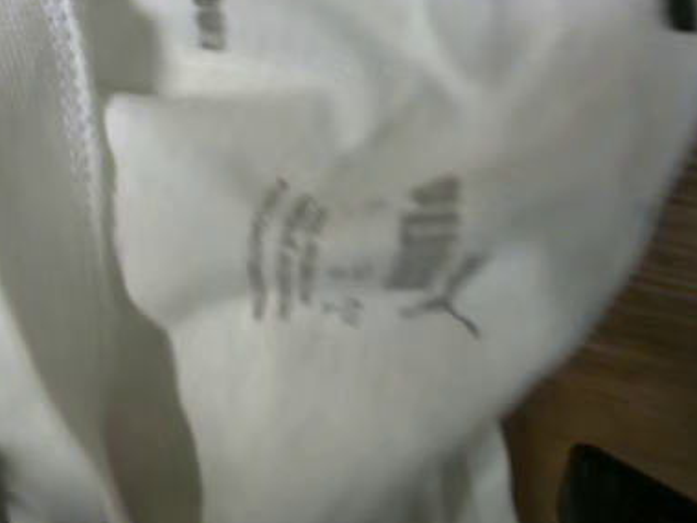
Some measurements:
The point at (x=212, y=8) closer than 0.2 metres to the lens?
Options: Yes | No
Yes
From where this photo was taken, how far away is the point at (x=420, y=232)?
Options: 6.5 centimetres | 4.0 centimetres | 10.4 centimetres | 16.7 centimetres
10.4 centimetres
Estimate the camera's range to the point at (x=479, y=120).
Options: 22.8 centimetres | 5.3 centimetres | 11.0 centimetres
11.0 centimetres
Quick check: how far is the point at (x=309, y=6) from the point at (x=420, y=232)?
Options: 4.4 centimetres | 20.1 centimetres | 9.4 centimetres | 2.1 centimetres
4.4 centimetres
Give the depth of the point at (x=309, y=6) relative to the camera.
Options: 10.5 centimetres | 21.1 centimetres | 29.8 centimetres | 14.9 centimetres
10.5 centimetres
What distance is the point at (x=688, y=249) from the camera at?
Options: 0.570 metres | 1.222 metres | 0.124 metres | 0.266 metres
0.124 metres
